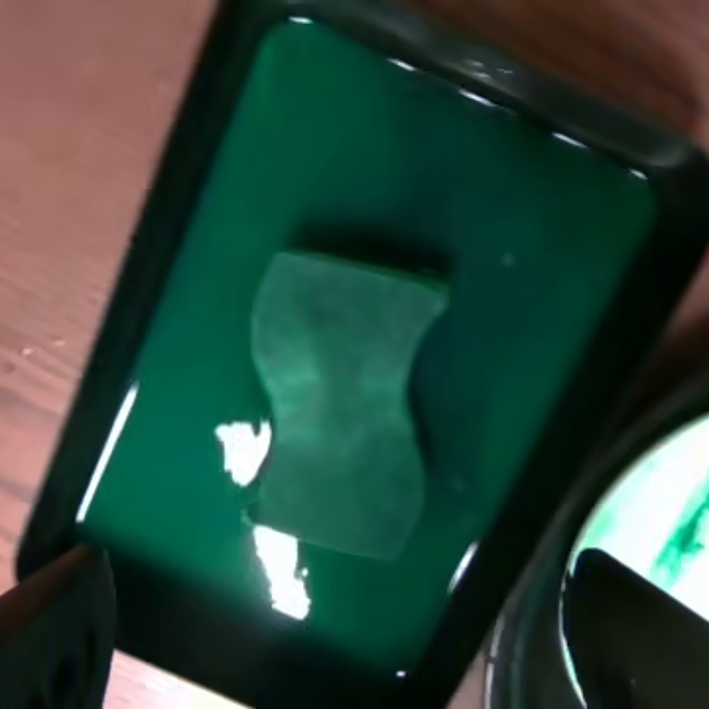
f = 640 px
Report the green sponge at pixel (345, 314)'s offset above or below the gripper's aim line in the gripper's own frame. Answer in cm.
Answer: Down: 2.1 cm.
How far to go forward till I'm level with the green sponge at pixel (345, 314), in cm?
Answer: Approx. 15.5 cm.
